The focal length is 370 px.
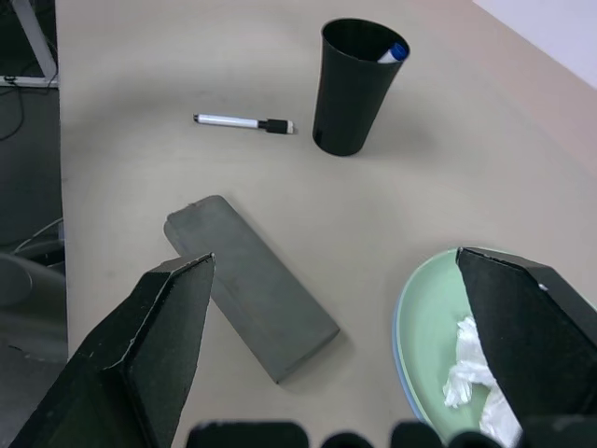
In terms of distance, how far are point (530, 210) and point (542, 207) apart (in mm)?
19

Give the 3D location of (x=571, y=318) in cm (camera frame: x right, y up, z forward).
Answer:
(4.9, -1.6, 6.4)

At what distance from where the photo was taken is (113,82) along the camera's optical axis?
1.408 ft

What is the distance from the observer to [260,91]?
17.90 inches

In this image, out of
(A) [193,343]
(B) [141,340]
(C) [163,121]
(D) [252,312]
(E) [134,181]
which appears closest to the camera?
(B) [141,340]

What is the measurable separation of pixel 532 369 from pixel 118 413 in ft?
0.26

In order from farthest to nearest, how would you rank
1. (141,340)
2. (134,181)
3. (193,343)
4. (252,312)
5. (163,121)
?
(163,121)
(134,181)
(252,312)
(193,343)
(141,340)

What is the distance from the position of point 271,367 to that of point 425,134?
338 millimetres

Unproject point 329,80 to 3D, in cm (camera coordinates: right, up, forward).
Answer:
(3.3, 13.6, 34.3)

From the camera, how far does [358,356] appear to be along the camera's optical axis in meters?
0.27

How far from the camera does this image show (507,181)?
41.6 cm

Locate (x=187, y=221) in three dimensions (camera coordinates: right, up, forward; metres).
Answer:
(-0.086, 0.003, 0.295)

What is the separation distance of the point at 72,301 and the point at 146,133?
19.5cm

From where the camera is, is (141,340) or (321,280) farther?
(321,280)

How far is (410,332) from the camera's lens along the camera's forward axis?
0.879ft

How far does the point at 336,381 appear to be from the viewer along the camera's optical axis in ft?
0.83

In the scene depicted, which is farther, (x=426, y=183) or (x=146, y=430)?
(x=426, y=183)

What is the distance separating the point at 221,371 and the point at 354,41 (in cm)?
32.7

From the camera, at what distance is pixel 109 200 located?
325 millimetres

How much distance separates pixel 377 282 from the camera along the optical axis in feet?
1.01

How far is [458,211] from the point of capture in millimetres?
375

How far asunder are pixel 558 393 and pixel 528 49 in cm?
77.8
